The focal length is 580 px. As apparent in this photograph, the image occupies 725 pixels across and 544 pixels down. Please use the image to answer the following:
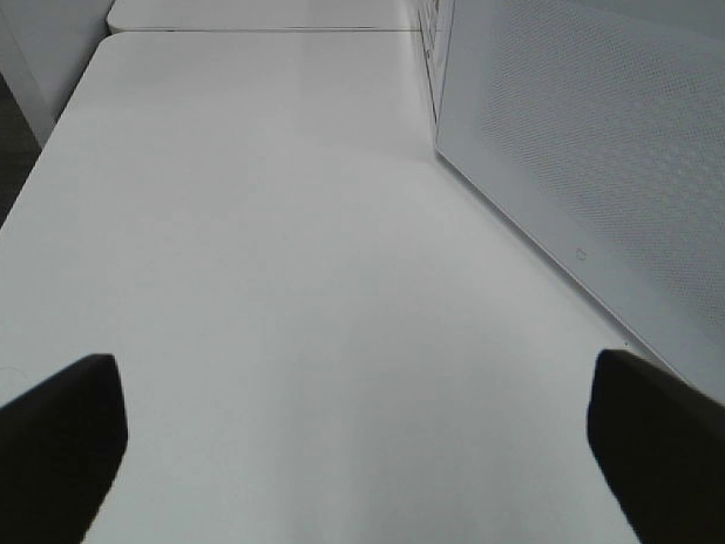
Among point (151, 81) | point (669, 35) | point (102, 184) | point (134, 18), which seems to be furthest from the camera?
point (134, 18)

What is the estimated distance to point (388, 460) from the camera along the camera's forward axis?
355 millimetres

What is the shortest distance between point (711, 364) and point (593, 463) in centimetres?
9.1

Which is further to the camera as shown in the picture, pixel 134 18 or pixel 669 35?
pixel 134 18

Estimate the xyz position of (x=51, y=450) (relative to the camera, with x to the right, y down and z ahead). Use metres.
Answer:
(-0.050, 0.029, 0.095)

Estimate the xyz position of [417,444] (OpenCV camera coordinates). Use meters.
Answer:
(0.033, 0.105, 0.361)

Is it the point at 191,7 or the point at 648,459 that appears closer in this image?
the point at 648,459

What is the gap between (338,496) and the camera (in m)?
0.341

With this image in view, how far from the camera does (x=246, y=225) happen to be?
48.0 centimetres

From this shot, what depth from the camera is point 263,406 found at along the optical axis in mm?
377

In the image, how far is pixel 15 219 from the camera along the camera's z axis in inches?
19.17

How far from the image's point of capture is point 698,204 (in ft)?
1.018

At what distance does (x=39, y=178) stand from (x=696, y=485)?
56.1 centimetres

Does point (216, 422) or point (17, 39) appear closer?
point (216, 422)

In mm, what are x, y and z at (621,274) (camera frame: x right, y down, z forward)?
(172, 2, 389)

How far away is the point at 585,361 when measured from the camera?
39.9cm

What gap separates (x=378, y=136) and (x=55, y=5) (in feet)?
1.216

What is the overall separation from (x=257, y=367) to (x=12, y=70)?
0.411 meters

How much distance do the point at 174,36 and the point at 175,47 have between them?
24 millimetres

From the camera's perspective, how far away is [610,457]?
117mm

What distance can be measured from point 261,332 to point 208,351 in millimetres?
38

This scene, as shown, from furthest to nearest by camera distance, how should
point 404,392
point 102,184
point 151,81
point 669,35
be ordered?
point 151,81 > point 102,184 > point 404,392 > point 669,35

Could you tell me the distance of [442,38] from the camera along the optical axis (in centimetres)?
48.3
